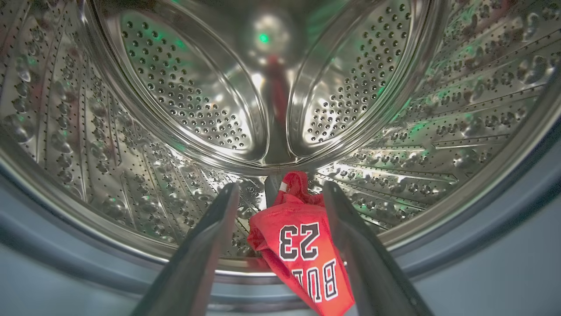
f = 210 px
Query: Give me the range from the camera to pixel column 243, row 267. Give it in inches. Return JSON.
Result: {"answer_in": 7.7}
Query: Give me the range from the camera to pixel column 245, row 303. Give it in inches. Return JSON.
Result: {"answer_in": 7.0}
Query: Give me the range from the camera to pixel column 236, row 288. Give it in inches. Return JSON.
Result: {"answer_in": 7.0}
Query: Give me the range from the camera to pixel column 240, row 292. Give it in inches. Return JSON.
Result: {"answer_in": 7.0}
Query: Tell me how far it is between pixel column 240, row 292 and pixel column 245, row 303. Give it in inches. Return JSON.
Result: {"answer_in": 0.4}
